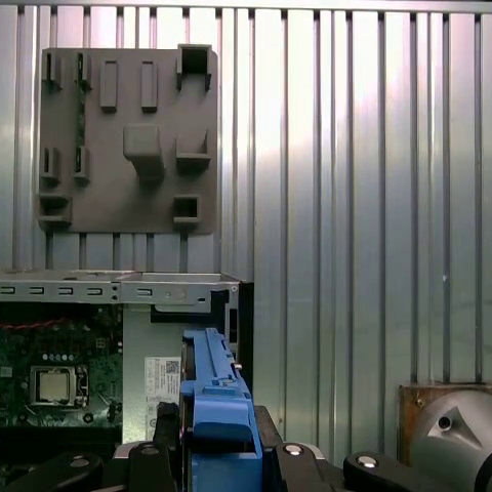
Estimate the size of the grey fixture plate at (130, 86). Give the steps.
Real span ≈ 21.3 cm
Opposite edges: (128, 49), (128, 232)
Span in pixels = 232 - 49 = 183 px
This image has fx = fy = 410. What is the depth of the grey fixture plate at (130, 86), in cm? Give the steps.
Depth = focal length * real span / span in pixels = 410 * 21.3 / 183 = 47.7 cm
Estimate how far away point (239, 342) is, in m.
0.312
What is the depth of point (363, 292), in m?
0.484
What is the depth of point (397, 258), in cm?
48.5
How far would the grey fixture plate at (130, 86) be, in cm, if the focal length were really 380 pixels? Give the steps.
Depth = focal length * real span / span in pixels = 380 * 21.3 / 183 = 44.2 cm
